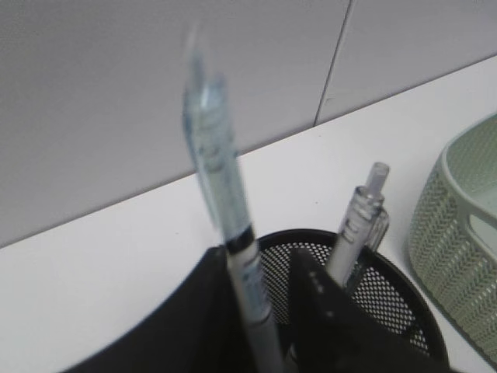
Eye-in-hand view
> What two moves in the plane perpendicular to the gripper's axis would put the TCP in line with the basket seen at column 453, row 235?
You'd move 0.105 metres right and 0.028 metres down.
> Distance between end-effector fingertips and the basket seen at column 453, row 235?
Around 0.135 metres, I'd say.
